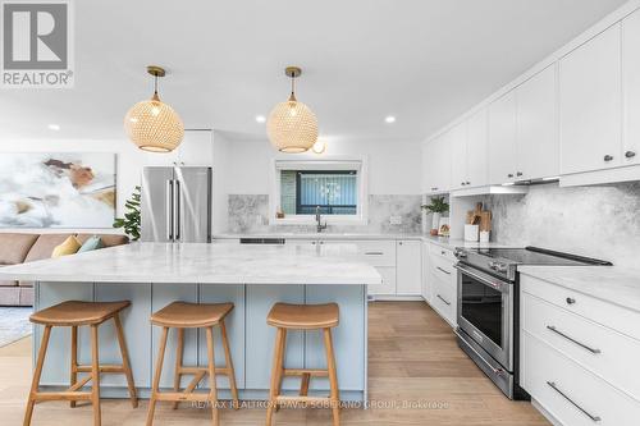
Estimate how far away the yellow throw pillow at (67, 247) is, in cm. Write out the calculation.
Edge pixels: (51, 257), (77, 237)
Real span ≈ 40.7 cm
Span in the image = √((77 − 51)² + (257 − 237)²) = 33 px
Focal length ≈ 330 px
Distance from the camera = focal length × real span / span in the image = 330 × 40.7 / 33 = 407.0 cm
